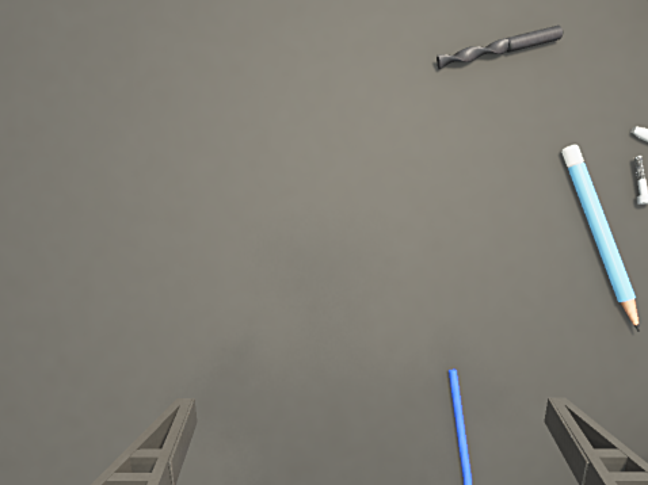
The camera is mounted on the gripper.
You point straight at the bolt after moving 196 millimetres to the right and 4 millimetres up.
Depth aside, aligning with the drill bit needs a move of 104 millimetres to the right and 90 millimetres up.
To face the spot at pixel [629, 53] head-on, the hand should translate 199 millimetres to the right and 85 millimetres up.
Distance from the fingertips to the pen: 260 millimetres.
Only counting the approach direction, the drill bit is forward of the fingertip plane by 255 millimetres.
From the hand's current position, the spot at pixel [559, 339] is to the right.
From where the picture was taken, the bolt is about 355 millimetres away.
